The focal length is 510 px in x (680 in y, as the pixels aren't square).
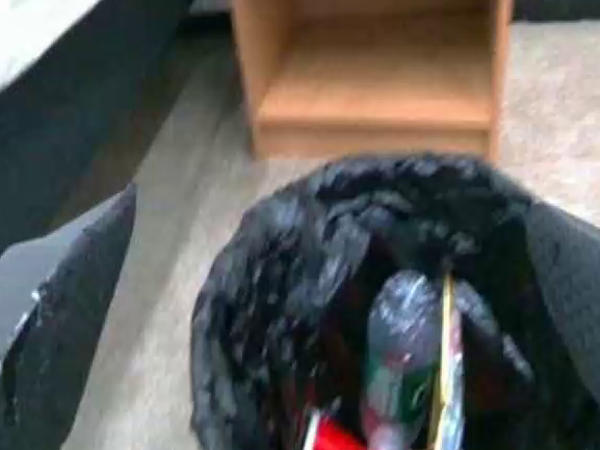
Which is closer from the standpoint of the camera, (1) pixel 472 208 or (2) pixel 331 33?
(1) pixel 472 208

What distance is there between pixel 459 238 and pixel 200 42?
3.219 feet

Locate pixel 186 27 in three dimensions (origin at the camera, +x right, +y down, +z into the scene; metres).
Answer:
(-0.282, -0.368, 1.258)

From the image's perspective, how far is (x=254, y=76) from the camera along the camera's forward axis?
2.787 ft

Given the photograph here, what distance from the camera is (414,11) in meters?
1.000

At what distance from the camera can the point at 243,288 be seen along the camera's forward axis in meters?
0.365

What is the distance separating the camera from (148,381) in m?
0.662

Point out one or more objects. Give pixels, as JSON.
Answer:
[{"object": "clear bottle", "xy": [401, 353]}]

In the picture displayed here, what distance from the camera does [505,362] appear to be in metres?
0.376

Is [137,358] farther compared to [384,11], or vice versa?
[384,11]

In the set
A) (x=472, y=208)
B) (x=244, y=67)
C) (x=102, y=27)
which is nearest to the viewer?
(x=472, y=208)

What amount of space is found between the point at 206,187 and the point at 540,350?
63.4 cm

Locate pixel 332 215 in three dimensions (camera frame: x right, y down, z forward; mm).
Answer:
(25, -6, 402)

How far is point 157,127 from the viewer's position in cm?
103.1

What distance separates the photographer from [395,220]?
40.4cm

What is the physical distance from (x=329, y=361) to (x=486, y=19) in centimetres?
69.6

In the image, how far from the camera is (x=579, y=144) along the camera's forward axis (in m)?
0.808

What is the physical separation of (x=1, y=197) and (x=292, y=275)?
302 mm
